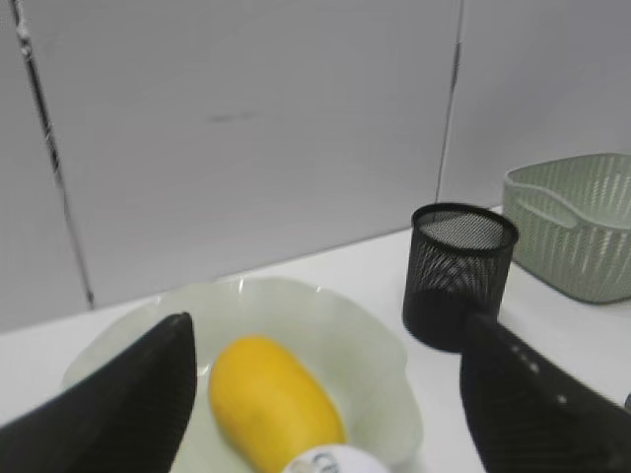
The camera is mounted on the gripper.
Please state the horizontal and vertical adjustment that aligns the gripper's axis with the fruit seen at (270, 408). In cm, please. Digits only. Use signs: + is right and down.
(-2.9, 12.6)
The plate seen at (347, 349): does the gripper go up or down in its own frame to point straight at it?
down
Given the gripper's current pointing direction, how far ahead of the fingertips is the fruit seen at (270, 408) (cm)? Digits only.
12.3
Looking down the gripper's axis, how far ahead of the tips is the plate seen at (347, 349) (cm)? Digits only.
19.3
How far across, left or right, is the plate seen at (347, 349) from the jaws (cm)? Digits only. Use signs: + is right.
1.9
